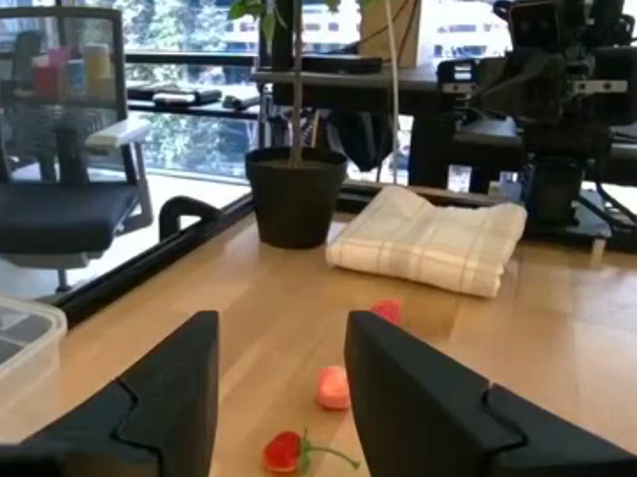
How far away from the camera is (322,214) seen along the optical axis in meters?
0.647

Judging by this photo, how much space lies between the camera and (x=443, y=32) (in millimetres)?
1178

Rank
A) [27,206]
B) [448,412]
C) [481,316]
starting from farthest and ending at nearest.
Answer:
[27,206] → [481,316] → [448,412]

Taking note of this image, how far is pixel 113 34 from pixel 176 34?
1177 mm

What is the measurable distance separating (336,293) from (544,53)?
0.301 metres

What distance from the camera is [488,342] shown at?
484 millimetres

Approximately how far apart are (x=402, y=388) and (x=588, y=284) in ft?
1.916

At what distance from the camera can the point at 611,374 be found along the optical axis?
0.453 m

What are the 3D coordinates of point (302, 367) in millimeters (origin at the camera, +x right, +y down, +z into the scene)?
(-13, 96, 426)

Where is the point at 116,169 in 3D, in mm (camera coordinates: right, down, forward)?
(-642, -221, 1735)

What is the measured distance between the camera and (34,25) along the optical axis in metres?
1.619

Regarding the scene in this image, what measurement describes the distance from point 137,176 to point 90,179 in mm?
175

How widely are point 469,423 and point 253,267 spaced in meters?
0.535

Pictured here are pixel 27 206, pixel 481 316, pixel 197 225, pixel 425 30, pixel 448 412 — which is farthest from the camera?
pixel 27 206

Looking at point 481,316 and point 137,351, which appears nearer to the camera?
point 137,351

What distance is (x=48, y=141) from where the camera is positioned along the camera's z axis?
166.0cm

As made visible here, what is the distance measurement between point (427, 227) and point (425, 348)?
534mm

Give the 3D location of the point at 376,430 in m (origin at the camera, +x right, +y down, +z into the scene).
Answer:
(0.009, 0.031, 0.094)

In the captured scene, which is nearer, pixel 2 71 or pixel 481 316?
pixel 481 316

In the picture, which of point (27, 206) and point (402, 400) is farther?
point (27, 206)

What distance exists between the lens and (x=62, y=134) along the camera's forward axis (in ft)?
5.442

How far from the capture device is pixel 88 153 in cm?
169.0

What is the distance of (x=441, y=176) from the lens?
107.2 centimetres
